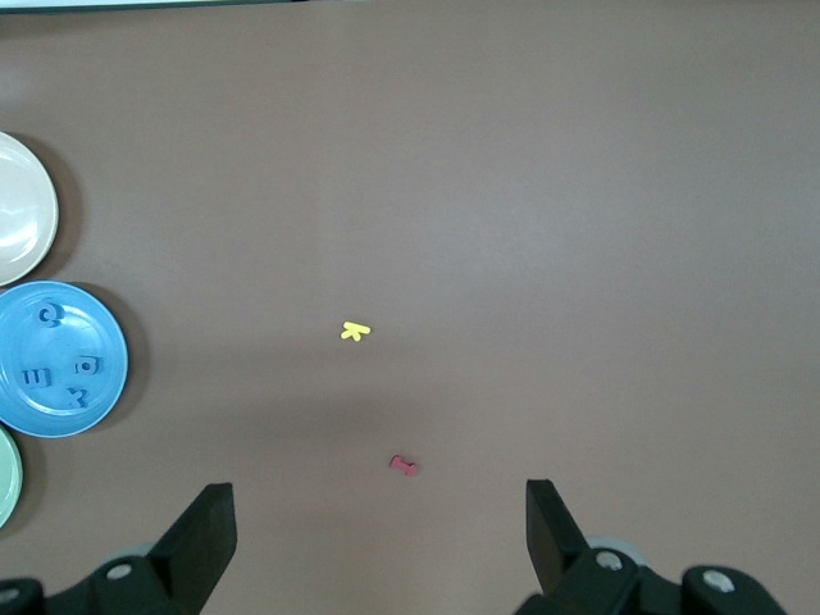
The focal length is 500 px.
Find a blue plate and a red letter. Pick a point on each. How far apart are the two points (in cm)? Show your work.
Blue plate: pixel (101, 336), depth ≈ 63.3 cm
Red letter: pixel (406, 468), depth ≈ 63.8 cm
Difference across the image ≈ 42.8 cm
Depth difference = 63.8 - 63.3 = 0.5 cm
Straight-line distance = √(difference across the image² + depth difference²) = √(42.8² + 0.5²) = 42.8 cm
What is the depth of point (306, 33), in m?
0.610
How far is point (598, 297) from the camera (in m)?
0.624
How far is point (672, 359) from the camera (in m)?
0.627
